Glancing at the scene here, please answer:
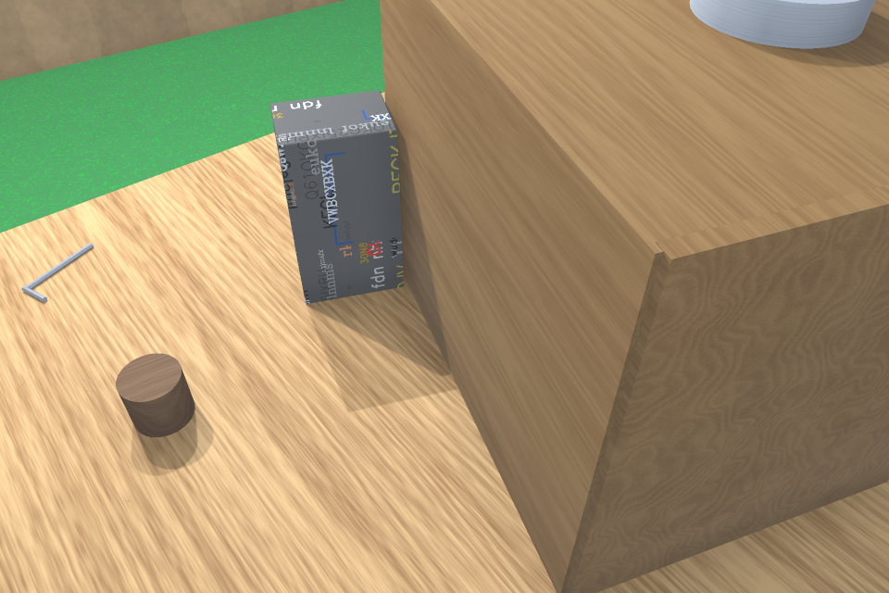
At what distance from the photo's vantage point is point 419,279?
0.63 metres

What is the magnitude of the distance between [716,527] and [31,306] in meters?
0.60

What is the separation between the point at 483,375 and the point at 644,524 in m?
0.15

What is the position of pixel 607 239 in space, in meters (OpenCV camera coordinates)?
(0.067, -0.023, 0.294)

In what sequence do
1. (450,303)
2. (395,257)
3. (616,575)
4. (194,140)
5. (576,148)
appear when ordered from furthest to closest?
1. (194,140)
2. (395,257)
3. (450,303)
4. (616,575)
5. (576,148)

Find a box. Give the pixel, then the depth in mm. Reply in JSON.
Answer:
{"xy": [342, 193], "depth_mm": 588}

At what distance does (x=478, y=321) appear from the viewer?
19.40 inches

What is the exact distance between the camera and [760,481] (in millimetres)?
439

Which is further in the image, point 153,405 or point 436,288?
point 436,288

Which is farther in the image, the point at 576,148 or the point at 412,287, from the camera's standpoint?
the point at 412,287

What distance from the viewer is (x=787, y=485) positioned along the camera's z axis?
1.513 feet

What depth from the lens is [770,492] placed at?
45.8cm

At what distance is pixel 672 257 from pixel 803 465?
0.26m

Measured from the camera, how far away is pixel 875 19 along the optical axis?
0.42 m

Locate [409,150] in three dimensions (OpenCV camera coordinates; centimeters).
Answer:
(-2.7, -11.4, 55.9)

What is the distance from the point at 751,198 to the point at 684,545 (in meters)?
0.27

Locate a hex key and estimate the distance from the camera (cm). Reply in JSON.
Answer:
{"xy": [53, 271], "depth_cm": 68.5}

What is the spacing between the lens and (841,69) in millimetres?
371

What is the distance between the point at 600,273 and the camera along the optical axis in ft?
1.01
